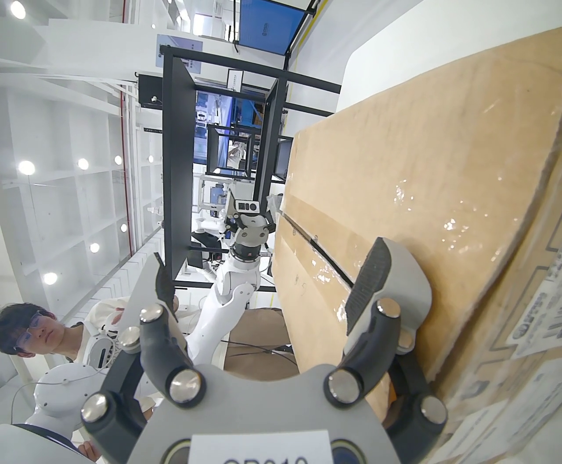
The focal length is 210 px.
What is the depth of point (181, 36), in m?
2.91
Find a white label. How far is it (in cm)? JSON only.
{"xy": [295, 447], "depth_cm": 4.9}
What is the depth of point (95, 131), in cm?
453.7
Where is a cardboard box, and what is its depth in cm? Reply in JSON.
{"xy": [448, 164], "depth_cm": 7.3}
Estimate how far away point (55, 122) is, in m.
3.62
